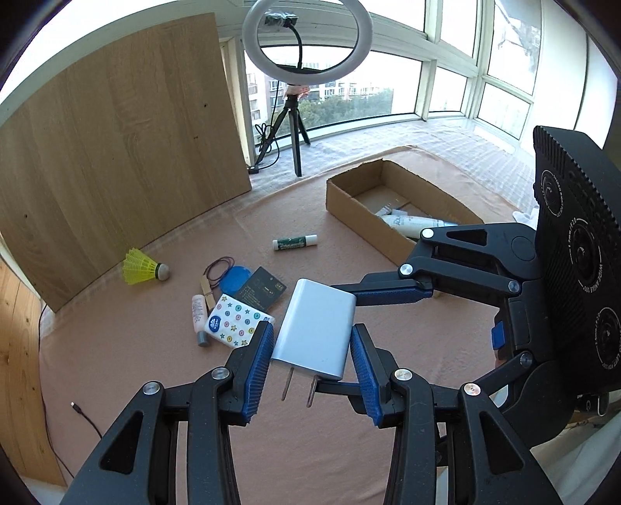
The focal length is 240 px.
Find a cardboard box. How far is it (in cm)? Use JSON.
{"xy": [359, 192], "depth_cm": 46.0}
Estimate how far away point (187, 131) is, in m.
0.34
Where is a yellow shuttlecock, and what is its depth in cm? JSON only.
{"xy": [139, 267], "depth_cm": 30.7}
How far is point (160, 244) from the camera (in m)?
0.39
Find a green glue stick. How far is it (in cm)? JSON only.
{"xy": [281, 244], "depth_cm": 36.7}
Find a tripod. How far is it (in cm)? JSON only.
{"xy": [296, 125], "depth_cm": 47.8}
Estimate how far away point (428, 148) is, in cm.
67.1
